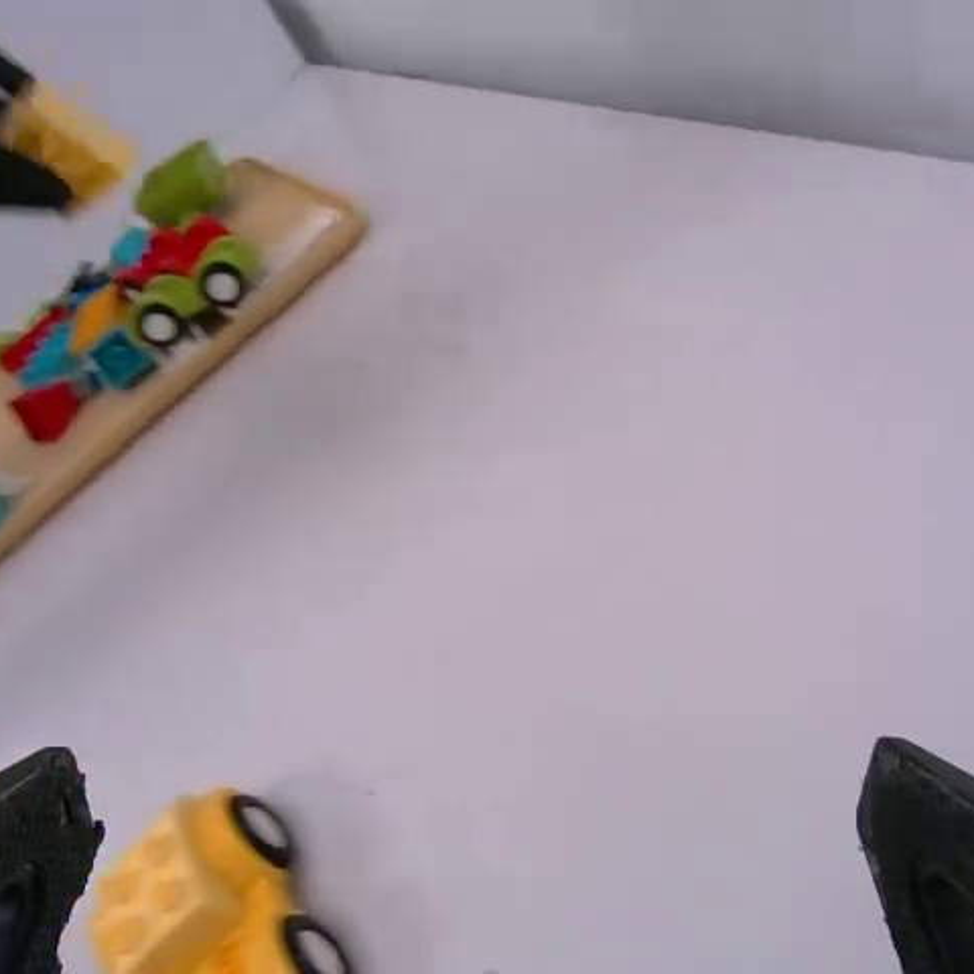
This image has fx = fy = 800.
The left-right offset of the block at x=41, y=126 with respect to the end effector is 12.6 cm to the left.
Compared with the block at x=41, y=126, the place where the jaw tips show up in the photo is lower.
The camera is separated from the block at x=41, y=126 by 22.9 cm.
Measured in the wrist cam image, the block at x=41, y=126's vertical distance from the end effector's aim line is 6.9 cm up.
